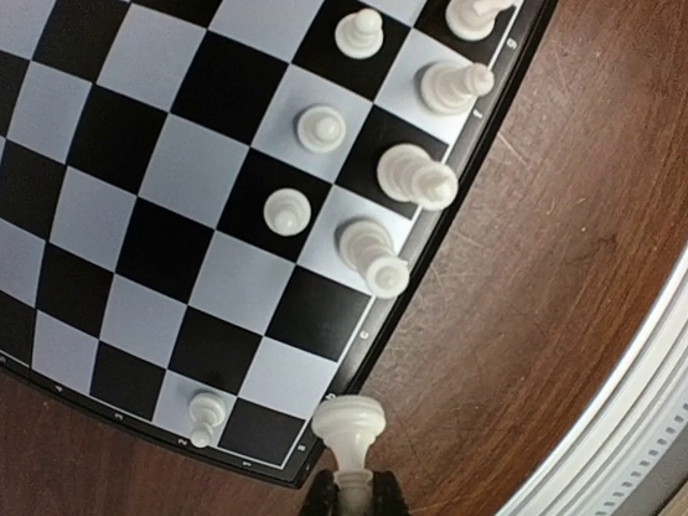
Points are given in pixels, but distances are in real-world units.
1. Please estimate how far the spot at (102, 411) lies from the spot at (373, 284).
0.141 meters
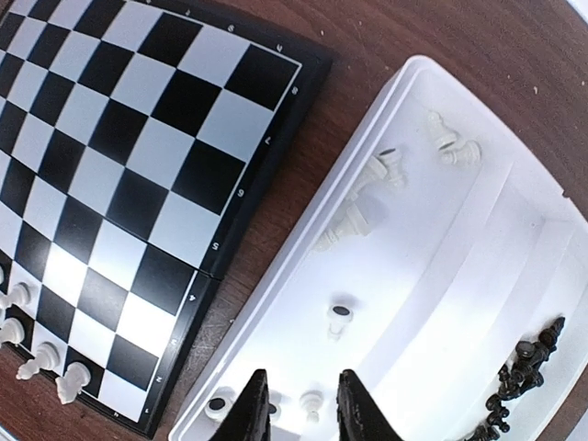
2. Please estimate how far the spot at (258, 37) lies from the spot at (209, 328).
0.177 meters
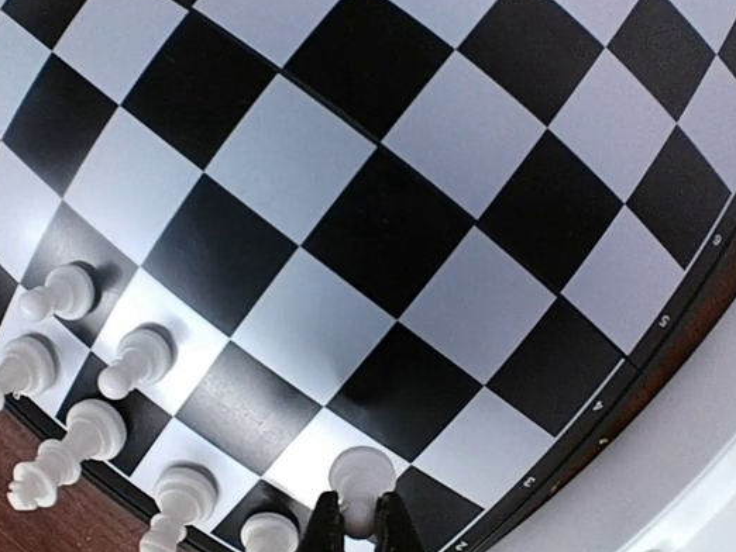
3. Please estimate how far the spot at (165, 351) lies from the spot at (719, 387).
0.171 meters
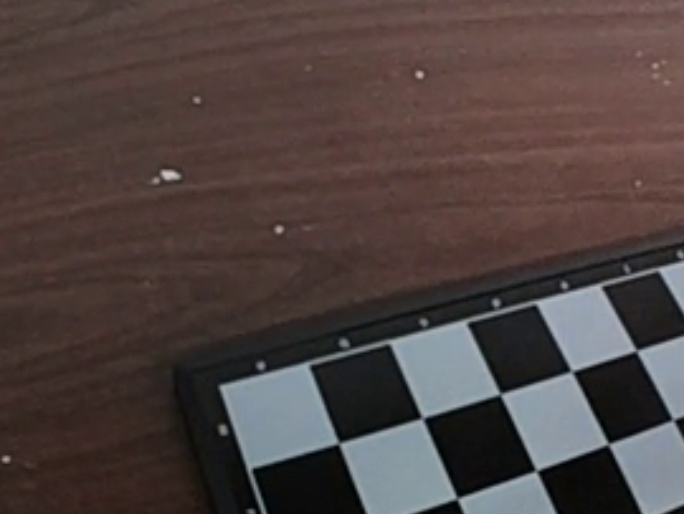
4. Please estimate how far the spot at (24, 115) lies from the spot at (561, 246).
0.252 meters
